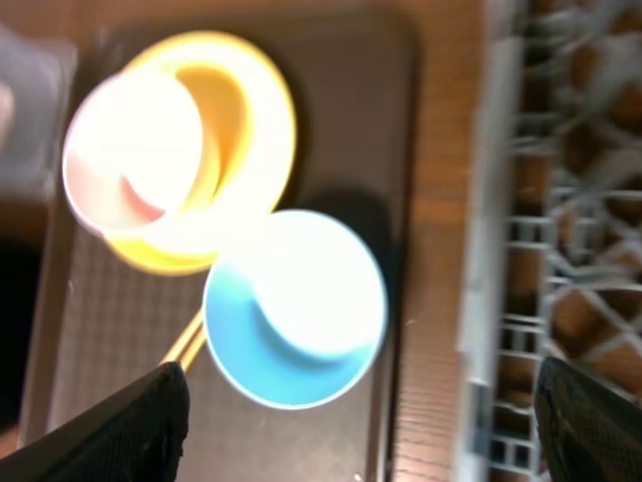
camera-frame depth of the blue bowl about 12.2 in
